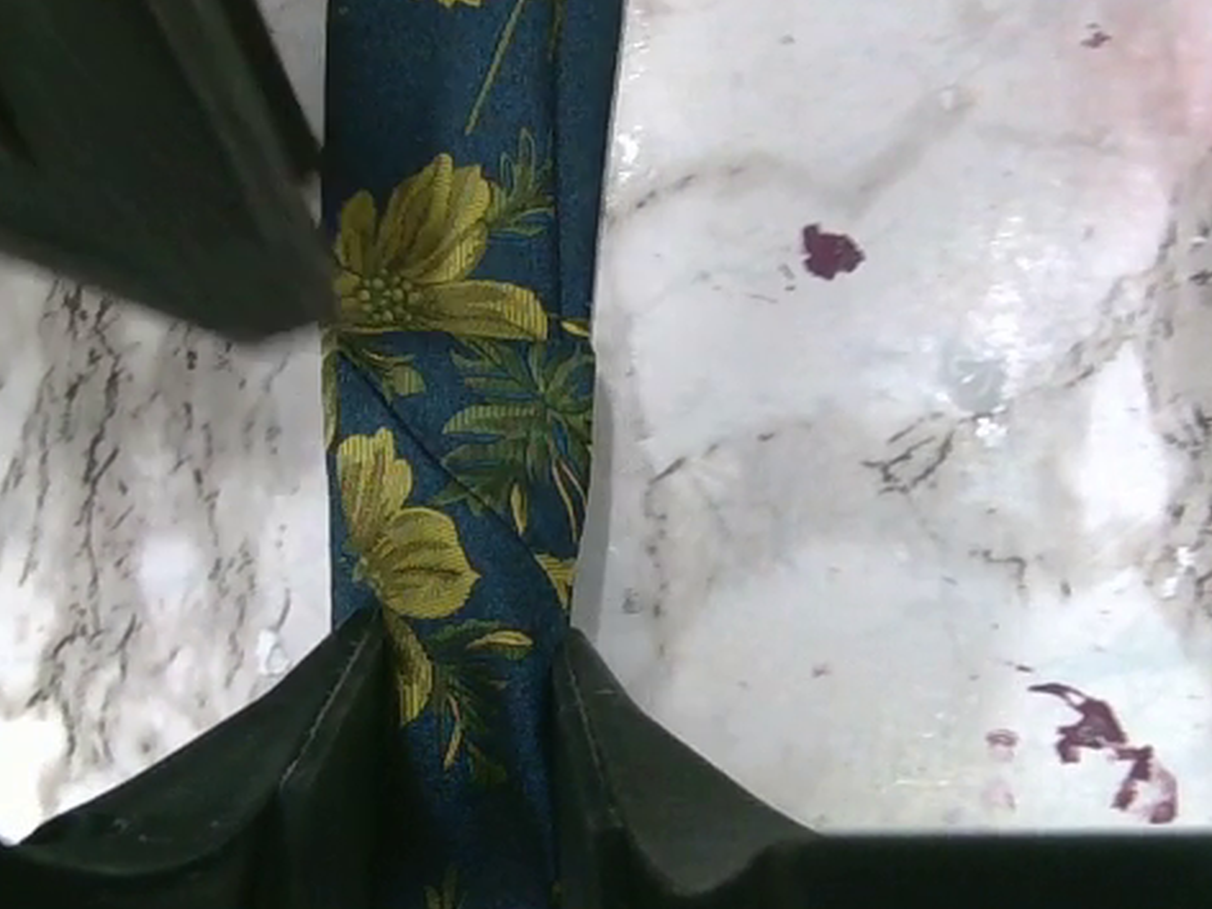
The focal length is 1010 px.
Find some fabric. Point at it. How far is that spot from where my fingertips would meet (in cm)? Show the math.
Where the fingertips would meet: pixel (469, 655), depth ≈ 14.9 cm
Fabric: pixel (473, 8), depth ≈ 14.9 cm
Ahead = object depth - fingertip depth = 14.9 - 14.9 = 0.0 cm
Right of the fingertips ≈ 0.1 cm
Down from the fingertips ≈ -9.6 cm
Distance = sqrt(ahead^2 + right^2 + down^2) = sqrt(0.0^2 + 0.1^2 + (-9.6)^2) = 9.6 cm
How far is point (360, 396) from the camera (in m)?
0.142
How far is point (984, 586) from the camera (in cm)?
14.6
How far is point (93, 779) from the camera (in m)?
0.163
